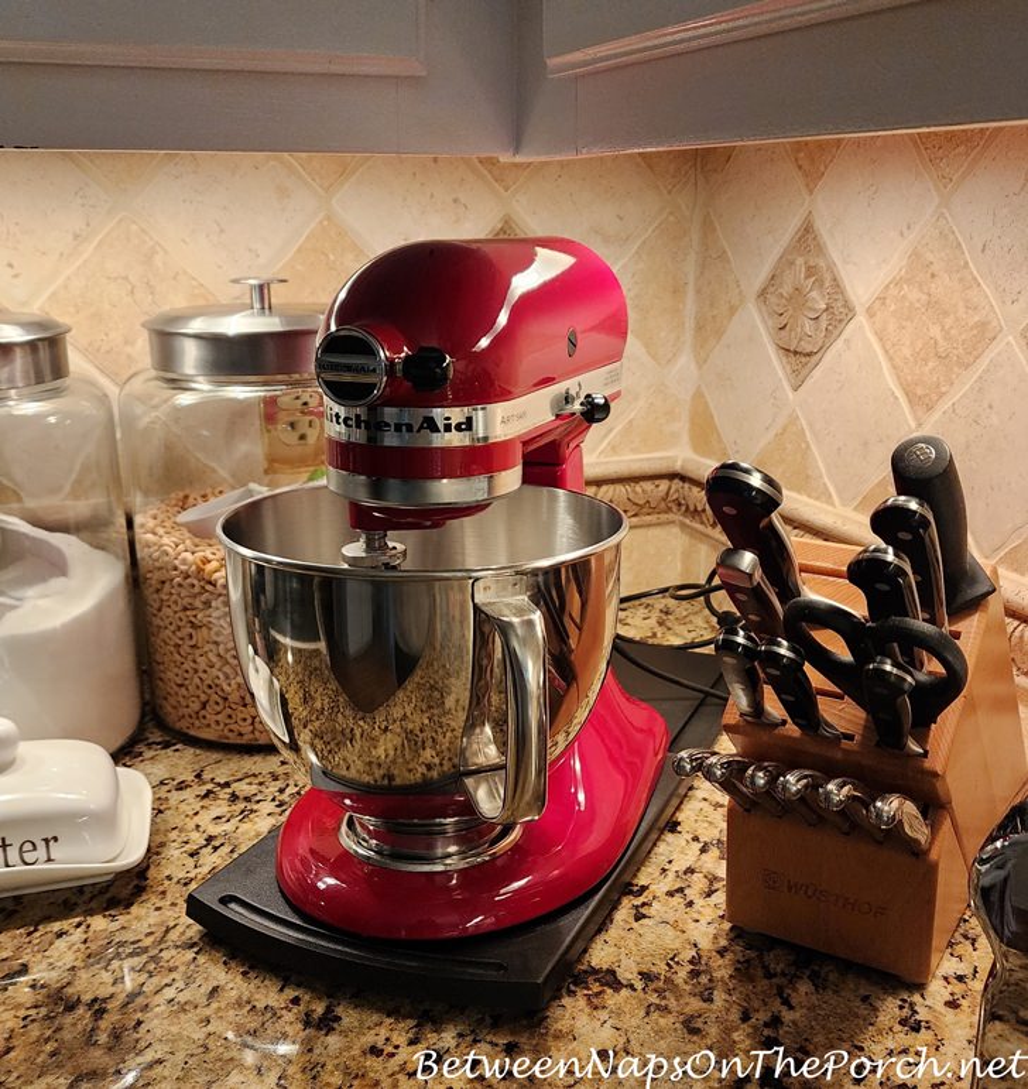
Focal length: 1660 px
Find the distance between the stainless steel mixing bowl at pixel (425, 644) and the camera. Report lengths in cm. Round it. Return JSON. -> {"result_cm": 82}
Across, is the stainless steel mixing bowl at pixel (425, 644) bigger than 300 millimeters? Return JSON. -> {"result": false}
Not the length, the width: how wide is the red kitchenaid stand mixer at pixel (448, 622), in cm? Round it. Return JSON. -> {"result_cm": 25}
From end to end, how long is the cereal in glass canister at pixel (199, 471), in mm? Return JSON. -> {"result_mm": 309}
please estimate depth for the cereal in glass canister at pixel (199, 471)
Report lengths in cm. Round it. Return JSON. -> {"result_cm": 115}
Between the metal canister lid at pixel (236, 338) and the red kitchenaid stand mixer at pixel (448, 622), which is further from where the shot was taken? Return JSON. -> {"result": "metal canister lid"}
